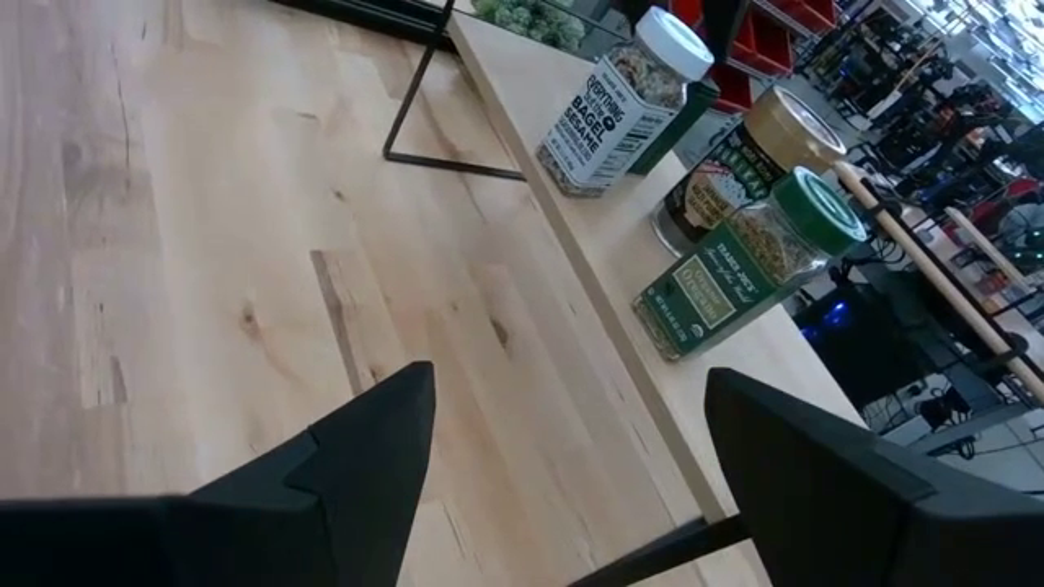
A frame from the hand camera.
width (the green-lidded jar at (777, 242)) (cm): 4.5
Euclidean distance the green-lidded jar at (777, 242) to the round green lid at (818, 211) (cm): 2.1
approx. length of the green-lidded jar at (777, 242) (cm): 11.1
